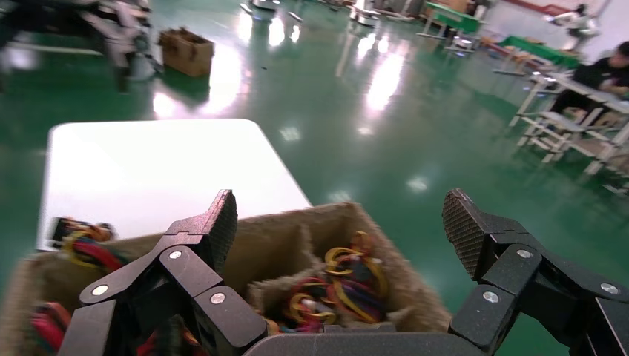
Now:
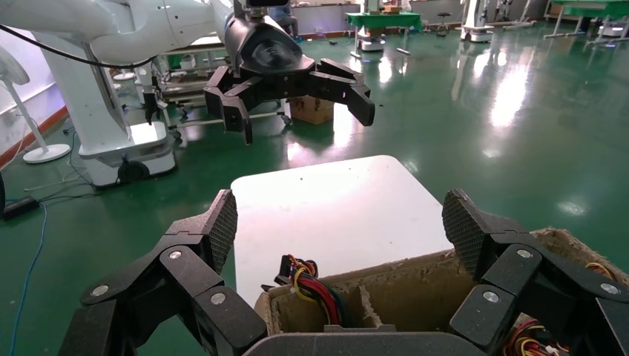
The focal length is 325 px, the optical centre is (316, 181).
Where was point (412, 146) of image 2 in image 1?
[292, 114]
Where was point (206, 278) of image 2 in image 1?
on the gripper
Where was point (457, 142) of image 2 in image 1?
[331, 117]
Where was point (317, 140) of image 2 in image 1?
[190, 94]
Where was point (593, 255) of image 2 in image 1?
[376, 225]
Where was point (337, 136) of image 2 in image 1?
[212, 93]
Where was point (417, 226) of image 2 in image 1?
[264, 193]
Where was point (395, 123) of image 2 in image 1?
[277, 89]
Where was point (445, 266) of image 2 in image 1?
[249, 232]
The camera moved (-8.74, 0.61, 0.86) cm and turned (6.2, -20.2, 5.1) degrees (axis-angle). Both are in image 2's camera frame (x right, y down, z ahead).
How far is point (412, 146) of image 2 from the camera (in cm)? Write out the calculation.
Match in image 1: (292, 114)
Lens distortion: small
Corrected for the turn = (292, 114) rotated by (-6.2, 20.2, -5.1) degrees = (404, 146)
Disparity in x = 404 - 412 = -8 px, too small to triangulate
Depth by eye: about 252.8 cm
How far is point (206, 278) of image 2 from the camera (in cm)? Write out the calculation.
Match in image 1: it moves with the camera, so can't triangulate
Depth by eye: about 8.8 cm
